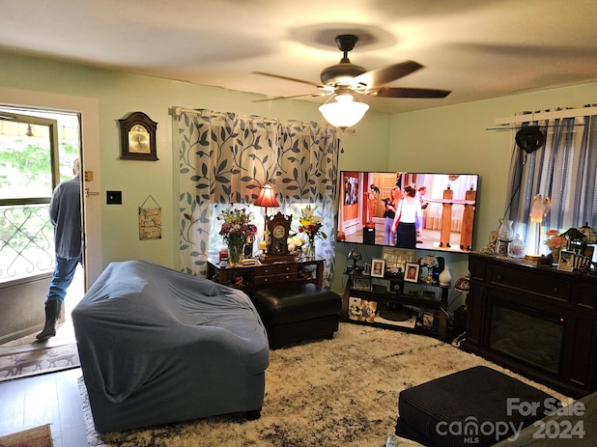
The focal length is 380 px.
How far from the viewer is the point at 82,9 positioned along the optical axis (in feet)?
6.20

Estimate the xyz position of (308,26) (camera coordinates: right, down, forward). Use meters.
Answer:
(0.05, -1.06, 2.03)

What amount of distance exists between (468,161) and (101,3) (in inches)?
137

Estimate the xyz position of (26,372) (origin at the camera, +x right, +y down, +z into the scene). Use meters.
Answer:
(-2.06, 1.12, 2.86)

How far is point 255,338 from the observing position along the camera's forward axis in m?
2.42

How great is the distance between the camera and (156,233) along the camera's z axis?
3411mm

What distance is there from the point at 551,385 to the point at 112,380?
298 cm

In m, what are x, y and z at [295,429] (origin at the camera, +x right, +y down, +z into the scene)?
(-0.02, 1.23, 2.26)

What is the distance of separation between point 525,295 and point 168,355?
8.65ft

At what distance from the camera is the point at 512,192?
137 inches

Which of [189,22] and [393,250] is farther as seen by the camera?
[393,250]

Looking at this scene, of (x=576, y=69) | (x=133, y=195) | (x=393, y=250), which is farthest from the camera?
(x=393, y=250)

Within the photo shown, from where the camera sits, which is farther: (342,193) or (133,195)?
(342,193)

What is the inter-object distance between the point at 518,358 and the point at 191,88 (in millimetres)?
3609

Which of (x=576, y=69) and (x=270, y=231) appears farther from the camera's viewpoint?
(x=270, y=231)

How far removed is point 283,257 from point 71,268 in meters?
1.95

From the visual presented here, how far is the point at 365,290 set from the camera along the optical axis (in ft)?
13.1

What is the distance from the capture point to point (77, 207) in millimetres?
3406

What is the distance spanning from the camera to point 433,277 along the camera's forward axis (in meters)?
3.86

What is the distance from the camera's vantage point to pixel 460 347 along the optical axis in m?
3.43

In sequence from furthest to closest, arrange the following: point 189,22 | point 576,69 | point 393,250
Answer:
point 393,250, point 576,69, point 189,22

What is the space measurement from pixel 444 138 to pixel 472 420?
3156 millimetres

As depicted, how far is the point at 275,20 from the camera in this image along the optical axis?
6.45 feet
